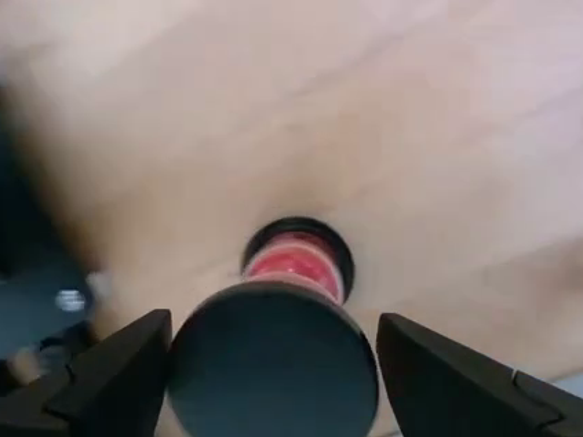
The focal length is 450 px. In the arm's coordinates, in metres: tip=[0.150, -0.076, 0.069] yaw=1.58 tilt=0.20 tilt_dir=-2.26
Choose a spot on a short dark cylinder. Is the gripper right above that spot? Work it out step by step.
Short dark cylinder: pixel (272, 372)
Spot straight below the gripper: (272, 330)
Error right in the picture ≈ 0.001 m
Error up in the picture ≈ -0.005 m
Picture right, in the arm's axes = (cos(yaw), sin(yaw)) = (cos(1.58), sin(1.58)) = (-0.009, 1.000)
Picture up, in the arm's axes = (-sin(yaw), cos(yaw)) = (-1.000, -0.009)
Move = error right * picture right + error up * picture up = 0.001 * (-0.009, 1.000) + (-0.005) * (-1.000, -0.009) = (0.005, 0.001) m
Goal = tip + move = (0.150, -0.076) + (0.005, 0.001) = (0.155, -0.075) m
Distance to move = sqrt(0.005^2 + 0.001^2) = 0.005 m
Lined up (within 0.02 m)? 0.005 < 0.02, so yes
